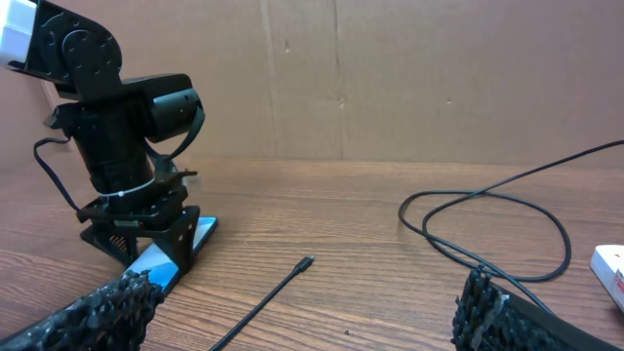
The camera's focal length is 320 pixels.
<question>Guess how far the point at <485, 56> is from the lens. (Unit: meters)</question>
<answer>Looks like 0.50 m.</answer>
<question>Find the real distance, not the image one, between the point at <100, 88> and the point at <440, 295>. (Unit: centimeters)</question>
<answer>roughly 38 cm</answer>
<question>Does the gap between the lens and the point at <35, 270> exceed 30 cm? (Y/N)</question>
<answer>Y</answer>
